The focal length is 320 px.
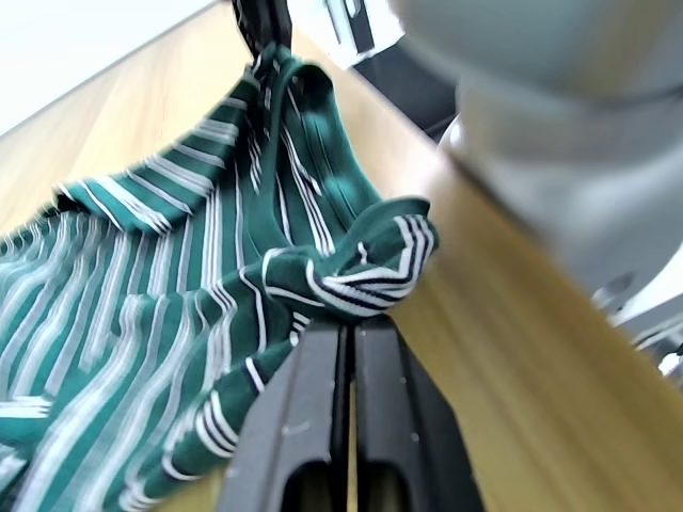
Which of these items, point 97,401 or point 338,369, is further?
point 97,401

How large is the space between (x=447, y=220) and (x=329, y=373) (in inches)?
4.28

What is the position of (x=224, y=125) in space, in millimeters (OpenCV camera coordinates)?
(-88, -111, 232)

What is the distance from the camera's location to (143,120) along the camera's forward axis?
40.7 cm

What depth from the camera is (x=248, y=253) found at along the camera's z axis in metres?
0.176

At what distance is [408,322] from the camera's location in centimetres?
12.9

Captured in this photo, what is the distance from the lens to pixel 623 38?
3.01 inches

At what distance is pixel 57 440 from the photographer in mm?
133

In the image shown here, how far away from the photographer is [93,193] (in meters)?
0.254

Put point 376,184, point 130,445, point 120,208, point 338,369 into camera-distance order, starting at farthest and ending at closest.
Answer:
point 120,208, point 376,184, point 130,445, point 338,369

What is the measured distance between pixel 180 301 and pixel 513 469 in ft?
0.516

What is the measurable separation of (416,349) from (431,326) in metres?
0.011

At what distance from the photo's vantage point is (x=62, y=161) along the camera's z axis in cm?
41.8

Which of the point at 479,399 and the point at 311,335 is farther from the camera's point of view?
the point at 479,399

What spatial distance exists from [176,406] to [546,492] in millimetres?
130

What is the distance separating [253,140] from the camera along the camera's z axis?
0.757 ft

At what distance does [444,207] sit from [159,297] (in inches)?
6.31

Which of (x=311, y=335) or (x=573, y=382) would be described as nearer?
(x=311, y=335)

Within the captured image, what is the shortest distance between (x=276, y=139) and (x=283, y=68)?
5.3 centimetres

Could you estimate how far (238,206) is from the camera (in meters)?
0.205

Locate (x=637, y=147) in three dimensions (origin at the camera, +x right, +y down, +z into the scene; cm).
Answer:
(9.9, -4.5, 10.9)

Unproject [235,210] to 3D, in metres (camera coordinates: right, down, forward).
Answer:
(-0.071, -0.044, 0.204)

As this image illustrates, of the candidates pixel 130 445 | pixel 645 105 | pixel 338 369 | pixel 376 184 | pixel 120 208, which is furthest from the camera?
pixel 120 208
